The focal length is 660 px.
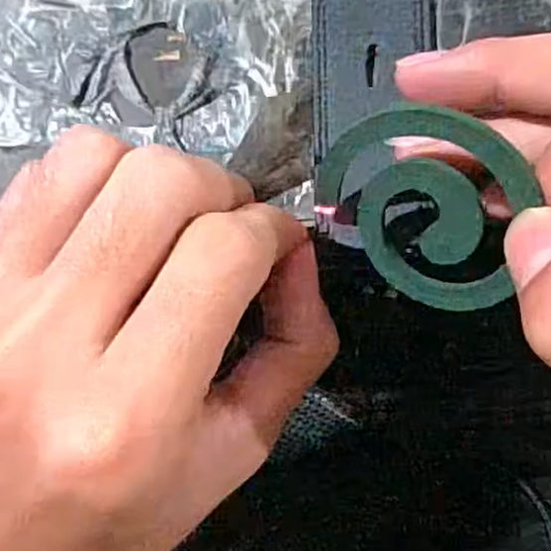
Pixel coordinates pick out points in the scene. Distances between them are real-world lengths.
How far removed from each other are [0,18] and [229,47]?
72 mm

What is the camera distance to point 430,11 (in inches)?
7.43

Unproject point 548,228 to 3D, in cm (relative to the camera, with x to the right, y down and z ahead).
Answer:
(5.8, -1.0, 13.5)

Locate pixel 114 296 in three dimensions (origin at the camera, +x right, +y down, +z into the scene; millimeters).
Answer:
(-31, 4, 135)

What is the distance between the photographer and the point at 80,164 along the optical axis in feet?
0.47

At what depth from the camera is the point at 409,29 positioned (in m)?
0.19

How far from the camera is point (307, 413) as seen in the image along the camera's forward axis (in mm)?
350

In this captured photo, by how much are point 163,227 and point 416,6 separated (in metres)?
0.10

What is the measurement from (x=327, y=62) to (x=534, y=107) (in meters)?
0.06

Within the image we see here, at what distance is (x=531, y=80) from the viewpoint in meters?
0.15

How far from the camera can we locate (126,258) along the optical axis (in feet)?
0.45

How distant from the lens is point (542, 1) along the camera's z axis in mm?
186

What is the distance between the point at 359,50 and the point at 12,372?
125 mm

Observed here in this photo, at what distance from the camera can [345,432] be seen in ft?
1.13

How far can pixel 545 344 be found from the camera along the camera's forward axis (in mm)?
126

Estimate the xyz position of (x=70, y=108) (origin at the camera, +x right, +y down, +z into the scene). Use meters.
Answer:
(-0.060, -0.049, 0.203)
